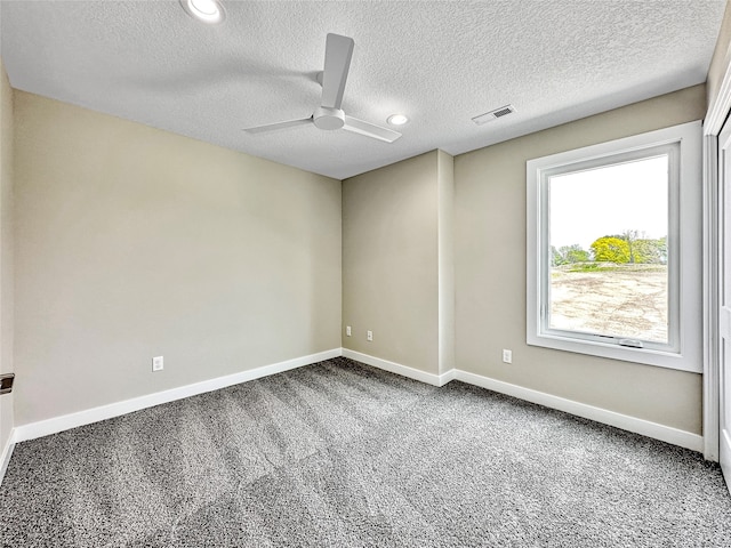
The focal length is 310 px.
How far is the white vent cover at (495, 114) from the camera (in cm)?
246.3
